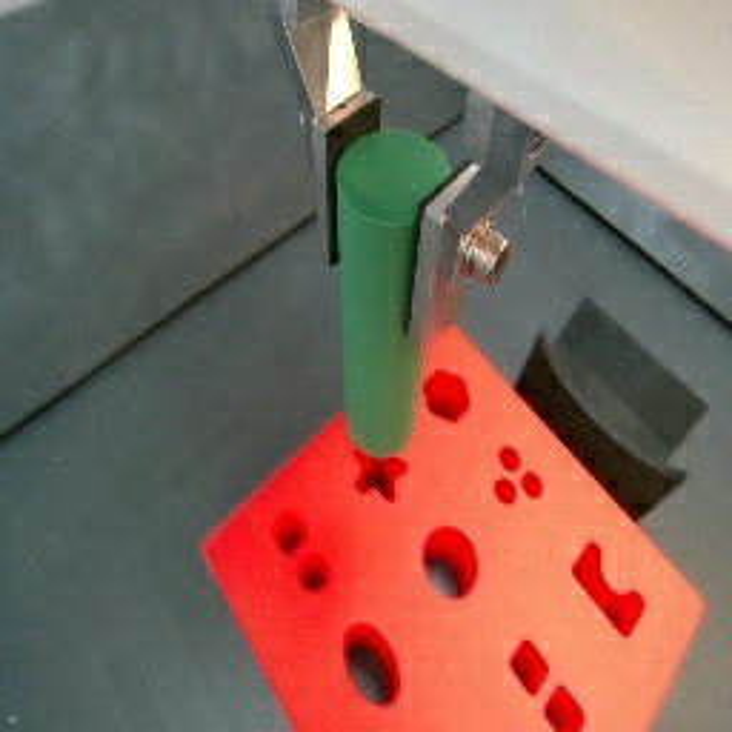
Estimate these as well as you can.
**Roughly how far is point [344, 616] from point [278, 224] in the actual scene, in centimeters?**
30.2 centimeters.

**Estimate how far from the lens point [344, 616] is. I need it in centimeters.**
26.5 centimeters.

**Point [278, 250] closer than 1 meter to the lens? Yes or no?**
Yes.

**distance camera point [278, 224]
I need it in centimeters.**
45.8 centimeters.

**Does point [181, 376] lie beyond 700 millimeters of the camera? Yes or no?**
No.

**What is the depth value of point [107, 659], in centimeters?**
29.2 centimeters.

